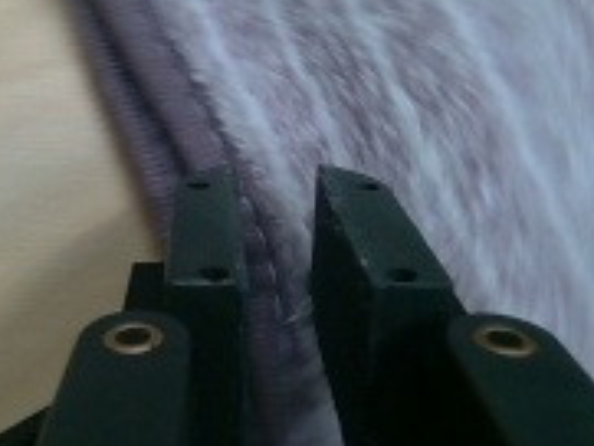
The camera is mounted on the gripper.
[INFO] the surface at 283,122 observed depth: 10.8 cm
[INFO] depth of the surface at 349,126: 11.4 cm
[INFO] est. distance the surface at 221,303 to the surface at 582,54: 10.9 cm
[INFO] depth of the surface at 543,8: 15.3 cm
